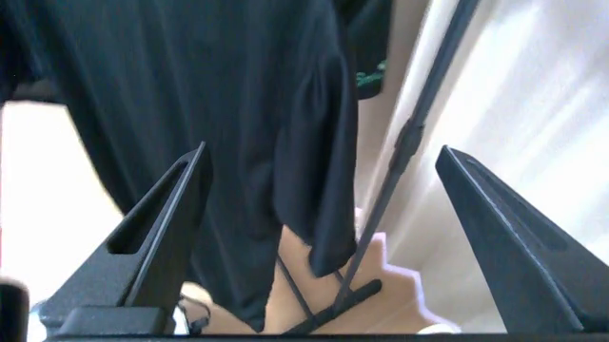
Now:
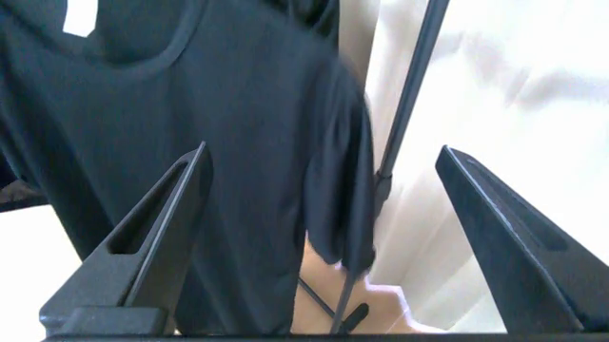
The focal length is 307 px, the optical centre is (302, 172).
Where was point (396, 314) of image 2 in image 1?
[408, 299]
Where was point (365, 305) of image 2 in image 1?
[379, 281]
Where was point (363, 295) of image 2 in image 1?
[378, 272]
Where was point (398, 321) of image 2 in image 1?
[409, 305]
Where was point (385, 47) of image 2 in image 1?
out of view
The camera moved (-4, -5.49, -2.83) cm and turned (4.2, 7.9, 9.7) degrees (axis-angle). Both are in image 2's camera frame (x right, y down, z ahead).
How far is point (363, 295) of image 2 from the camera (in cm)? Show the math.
Match in image 1: (378, 272)
Lens distortion: small
Corrected for the turn = (378, 272) rotated by (-4.2, -7.9, -9.7) degrees = (353, 283)
Shift in y = 283 - 295 = -12 px
Pixels from centre = 283 - 172 = 111 px
Depth = (focal length · move down - pixels from centre · move ahead) / shift = (307 · (-5.49) - 111 · (-2.83)) / (-12) = (-1685.43 - (-314.13)) / (-12) = -1371.3 / (-12) = 114.3 cm
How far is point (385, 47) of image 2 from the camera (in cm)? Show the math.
Match in image 1: out of view, so can't triangulate
Depth ≈ 65.2 cm
